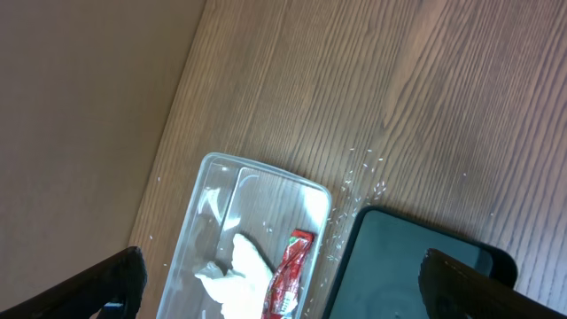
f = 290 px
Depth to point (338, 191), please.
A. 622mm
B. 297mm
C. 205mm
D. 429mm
D
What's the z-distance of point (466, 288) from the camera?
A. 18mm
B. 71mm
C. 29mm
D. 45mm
B
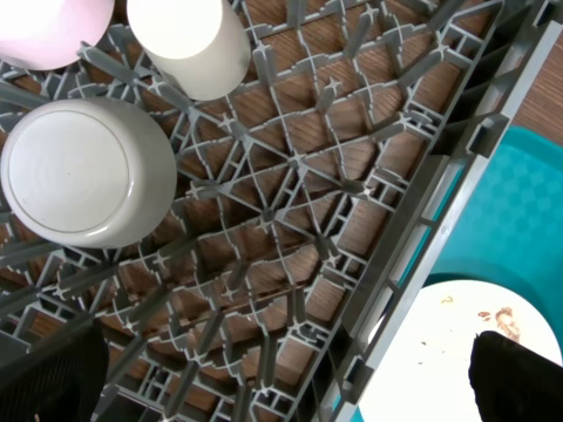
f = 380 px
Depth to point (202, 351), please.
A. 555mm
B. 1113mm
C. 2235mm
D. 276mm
D
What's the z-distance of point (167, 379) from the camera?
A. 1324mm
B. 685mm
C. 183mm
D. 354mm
D
